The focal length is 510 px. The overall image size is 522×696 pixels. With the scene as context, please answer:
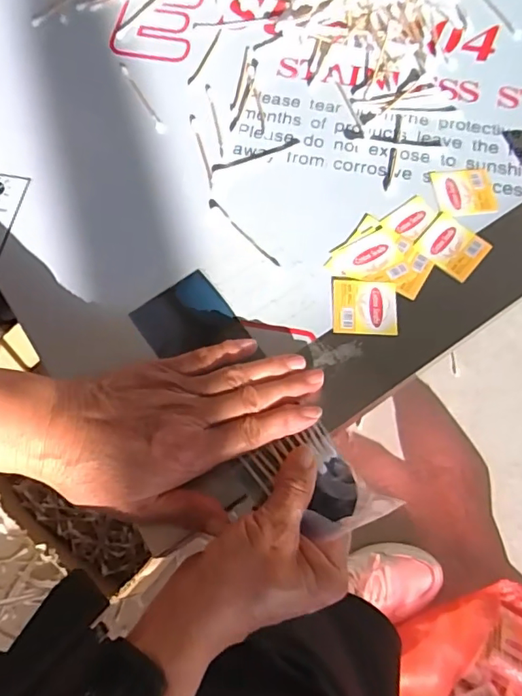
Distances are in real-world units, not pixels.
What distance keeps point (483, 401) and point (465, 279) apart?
50.6cm

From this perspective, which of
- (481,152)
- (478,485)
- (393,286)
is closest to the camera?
(393,286)

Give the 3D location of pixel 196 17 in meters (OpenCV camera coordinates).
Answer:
(-0.057, -0.291, 0.450)

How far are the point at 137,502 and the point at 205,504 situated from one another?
0.124 feet

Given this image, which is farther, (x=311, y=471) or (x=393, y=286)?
(x=393, y=286)

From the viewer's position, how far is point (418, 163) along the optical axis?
39.7cm

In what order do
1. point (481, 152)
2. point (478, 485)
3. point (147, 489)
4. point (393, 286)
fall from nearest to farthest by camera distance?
point (147, 489), point (393, 286), point (481, 152), point (478, 485)

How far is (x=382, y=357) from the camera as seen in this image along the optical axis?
0.341m

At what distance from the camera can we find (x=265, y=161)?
1.305 feet

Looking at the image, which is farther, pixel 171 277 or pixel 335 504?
pixel 171 277

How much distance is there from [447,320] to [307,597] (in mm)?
200

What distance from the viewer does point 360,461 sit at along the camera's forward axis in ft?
2.543

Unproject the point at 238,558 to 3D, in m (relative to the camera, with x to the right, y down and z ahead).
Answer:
(-0.012, 0.108, 0.261)

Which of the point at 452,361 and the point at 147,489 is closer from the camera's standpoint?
the point at 147,489

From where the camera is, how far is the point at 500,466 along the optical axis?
0.771 m

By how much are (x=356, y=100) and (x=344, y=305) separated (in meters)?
0.184

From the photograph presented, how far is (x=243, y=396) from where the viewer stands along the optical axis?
31.0 cm

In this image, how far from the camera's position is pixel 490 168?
39.5cm

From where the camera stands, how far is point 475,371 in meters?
0.824

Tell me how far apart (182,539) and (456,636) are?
0.471m

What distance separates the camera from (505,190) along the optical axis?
0.391 metres

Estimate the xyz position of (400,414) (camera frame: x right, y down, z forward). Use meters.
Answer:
(0.221, 0.105, 0.810)

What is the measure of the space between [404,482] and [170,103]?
0.607m
